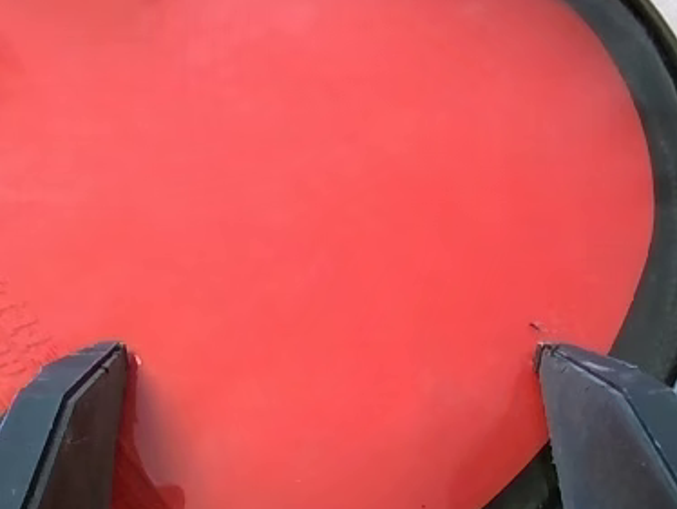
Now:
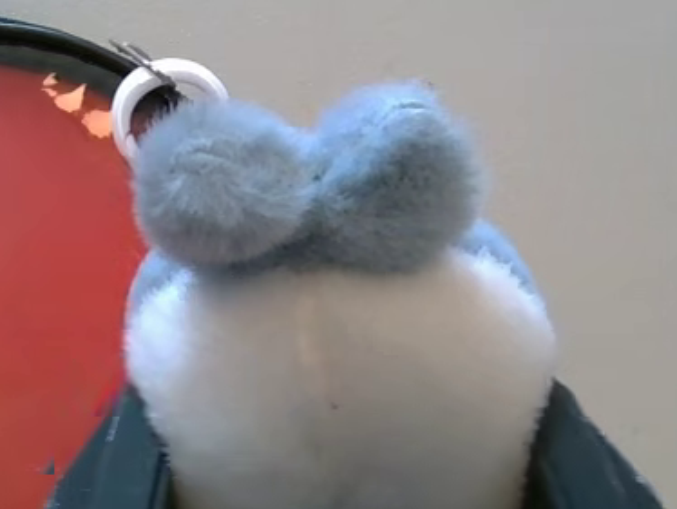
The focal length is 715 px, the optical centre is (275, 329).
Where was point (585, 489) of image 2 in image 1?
on the gripper
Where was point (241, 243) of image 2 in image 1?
out of view
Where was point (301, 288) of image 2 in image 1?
out of view
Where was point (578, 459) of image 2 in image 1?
on the gripper
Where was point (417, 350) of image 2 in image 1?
out of view
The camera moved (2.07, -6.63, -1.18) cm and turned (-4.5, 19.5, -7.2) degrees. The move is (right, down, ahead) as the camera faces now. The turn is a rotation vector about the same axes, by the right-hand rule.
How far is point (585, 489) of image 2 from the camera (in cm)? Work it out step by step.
In image 1: it moves with the camera, so can't triangulate
Depth by eye ≈ 9.5 cm
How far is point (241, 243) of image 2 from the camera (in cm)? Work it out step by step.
In image 1: out of view, so can't triangulate
Depth by eye ≈ 9.0 cm
